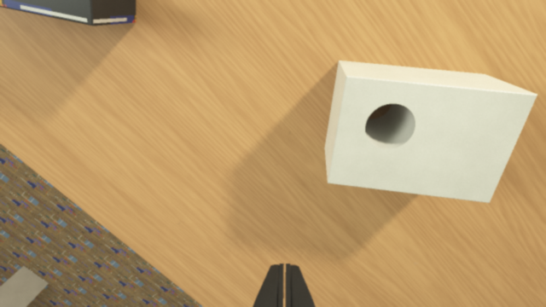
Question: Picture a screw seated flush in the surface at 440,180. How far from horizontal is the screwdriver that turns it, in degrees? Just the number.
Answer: 90

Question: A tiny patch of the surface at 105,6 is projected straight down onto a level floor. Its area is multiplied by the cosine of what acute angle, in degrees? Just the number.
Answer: 90

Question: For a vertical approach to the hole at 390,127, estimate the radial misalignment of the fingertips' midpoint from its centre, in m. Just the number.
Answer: 0.067

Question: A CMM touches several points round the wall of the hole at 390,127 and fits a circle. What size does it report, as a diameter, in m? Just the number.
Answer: 0.029

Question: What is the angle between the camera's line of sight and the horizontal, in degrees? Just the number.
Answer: 64

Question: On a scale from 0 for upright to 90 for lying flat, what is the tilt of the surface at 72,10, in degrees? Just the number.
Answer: 90

